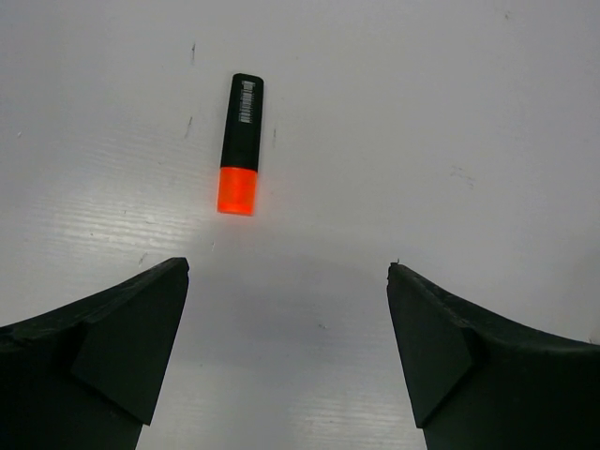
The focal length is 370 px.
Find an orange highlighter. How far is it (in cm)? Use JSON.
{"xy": [241, 144], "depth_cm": 26.7}
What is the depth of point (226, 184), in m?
0.263
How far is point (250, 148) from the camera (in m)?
0.270
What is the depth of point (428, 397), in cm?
9.9
